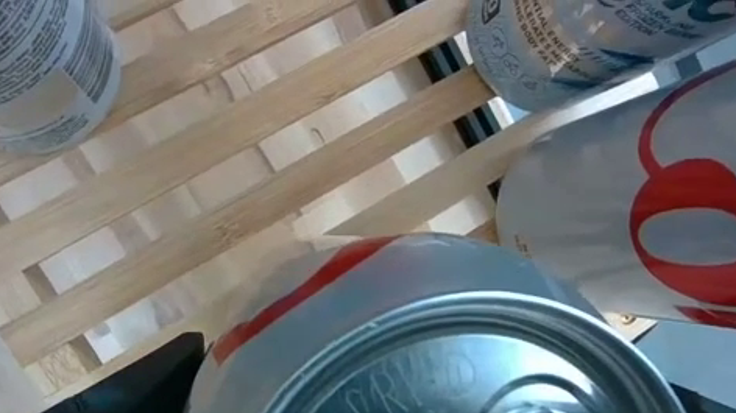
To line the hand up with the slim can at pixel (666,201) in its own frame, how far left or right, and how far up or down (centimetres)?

6.1 centimetres right; 3.2 centimetres up

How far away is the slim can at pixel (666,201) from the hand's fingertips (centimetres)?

about 7.0 centimetres

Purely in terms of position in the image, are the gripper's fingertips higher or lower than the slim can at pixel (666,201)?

lower

